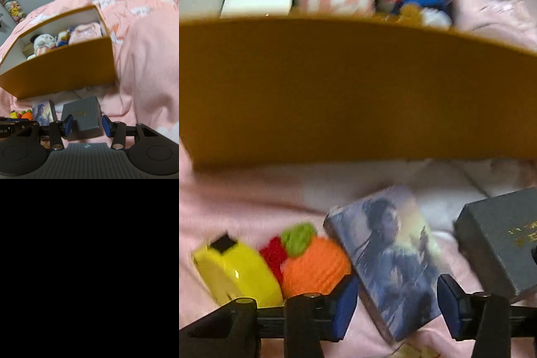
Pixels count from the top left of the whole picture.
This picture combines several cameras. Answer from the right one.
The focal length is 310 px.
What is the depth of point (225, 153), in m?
0.155
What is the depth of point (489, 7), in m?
0.231
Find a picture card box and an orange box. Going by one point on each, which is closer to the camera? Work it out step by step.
Picture card box: pixel (393, 258), depth: about 18.6 cm
Orange box: pixel (365, 96), depth: about 13.5 cm
Comparison: 13.5 < 18.6
Answer: orange box
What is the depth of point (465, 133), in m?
0.192
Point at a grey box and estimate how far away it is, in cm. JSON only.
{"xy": [509, 238], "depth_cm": 19.8}
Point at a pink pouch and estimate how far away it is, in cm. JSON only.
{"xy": [493, 10], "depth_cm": 23.3}
